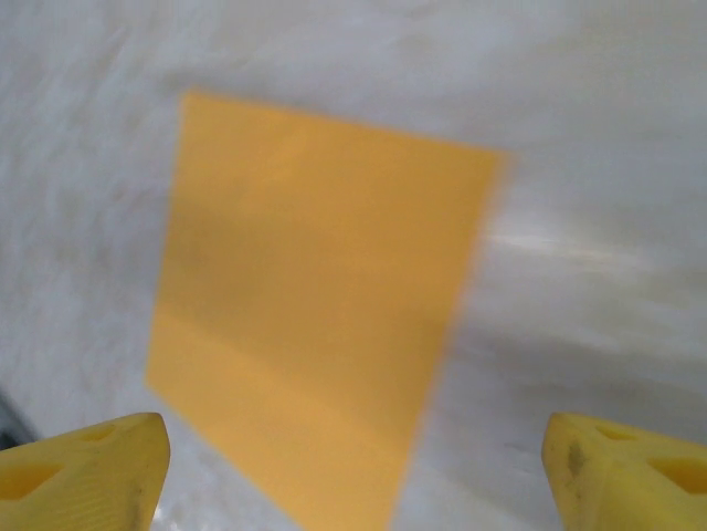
(1) What is the distance between the sheet seen at (315, 321) and the spot at pixel (698, 312), measured point to point?
Options: 67.8 cm | 40.3 cm | 14.3 cm | 24.0 cm
Solution: 14.3 cm
(2) Which is closest to the camera between the spot at pixel (458, 415) and the sheet seen at (315, 321)?
Options: the spot at pixel (458, 415) | the sheet seen at (315, 321)
Solution: the spot at pixel (458, 415)
(3) Given 30 cm, is the spot at pixel (262, 401) nearer the camera than that?
Options: No | Yes
Solution: Yes
(4) which is nearer, the spot at pixel (398, 221) or the spot at pixel (698, 312)
Options: the spot at pixel (398, 221) | the spot at pixel (698, 312)
Solution: the spot at pixel (698, 312)
(5) Give the depth of the spot at pixel (663, 146) relative to the camera.
Options: 12.4 cm | 23.5 cm
Solution: 12.4 cm
(6) Between the spot at pixel (398, 221) and the spot at pixel (663, 146), what's the distance?
Options: 9.0 cm | 16.5 cm
Solution: 9.0 cm
(7) Can you tell how far the spot at pixel (450, 105) is from the camera?
Options: 9.8 cm | 6.0 cm | 16.0 cm
Solution: 16.0 cm
